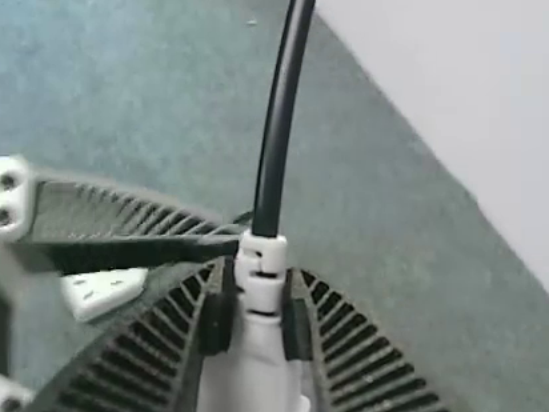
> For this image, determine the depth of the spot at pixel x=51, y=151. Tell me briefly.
It's about 0.505m away.
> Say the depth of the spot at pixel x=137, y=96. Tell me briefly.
Somewhere near 0.570m.
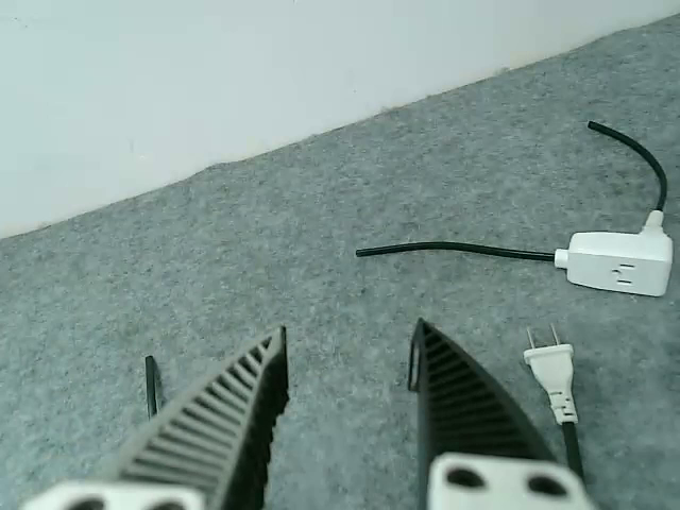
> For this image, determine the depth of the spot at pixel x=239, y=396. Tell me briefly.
It's about 0.097m away.
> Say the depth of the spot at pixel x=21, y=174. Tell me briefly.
Somewhere near 0.473m.
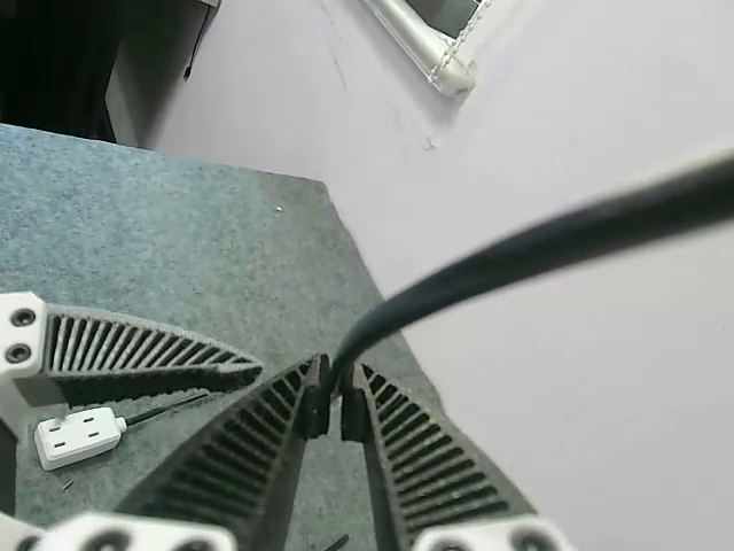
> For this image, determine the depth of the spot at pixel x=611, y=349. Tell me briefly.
It's about 0.475m away.
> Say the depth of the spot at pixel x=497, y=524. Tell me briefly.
Somewhere near 0.081m.
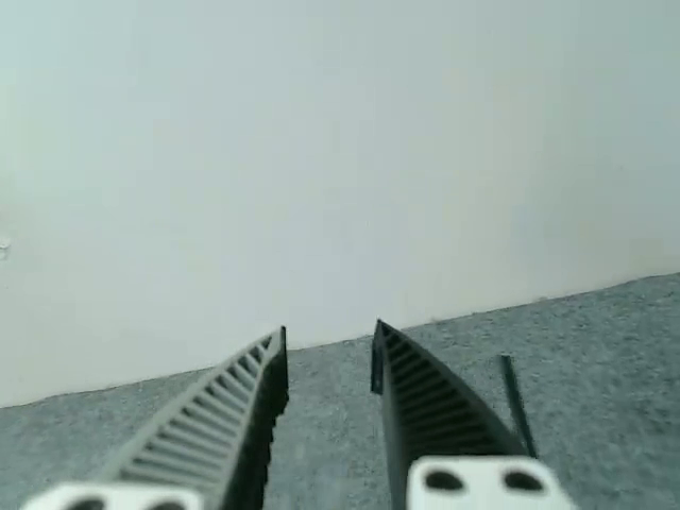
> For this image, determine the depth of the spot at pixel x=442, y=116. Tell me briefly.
It's about 0.470m away.
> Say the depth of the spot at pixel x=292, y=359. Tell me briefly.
Somewhere near 0.532m.
